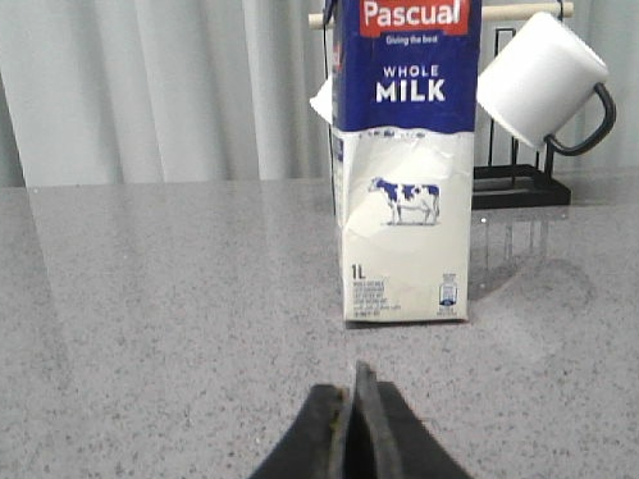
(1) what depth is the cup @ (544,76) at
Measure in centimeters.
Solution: Roughly 52.3 cm.
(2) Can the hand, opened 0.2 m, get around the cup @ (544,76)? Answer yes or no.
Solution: Yes.
